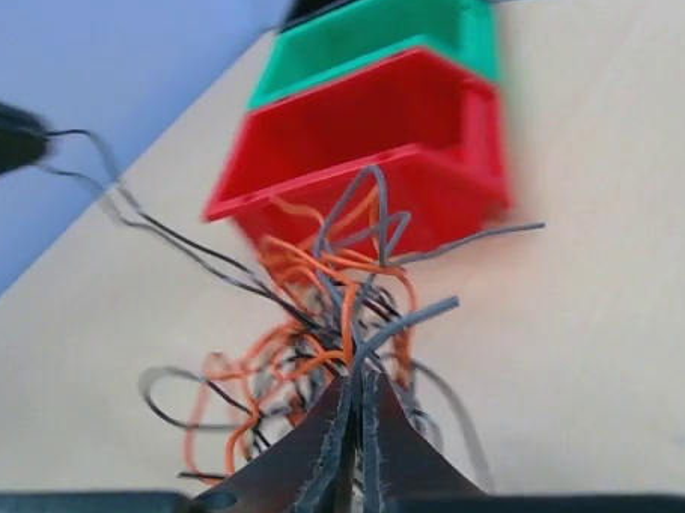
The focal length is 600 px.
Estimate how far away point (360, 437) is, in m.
0.11
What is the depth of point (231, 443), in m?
0.33
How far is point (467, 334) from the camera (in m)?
0.33
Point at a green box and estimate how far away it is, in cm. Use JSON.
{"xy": [428, 9], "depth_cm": 47.9}
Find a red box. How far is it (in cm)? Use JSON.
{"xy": [414, 115], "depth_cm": 41.7}
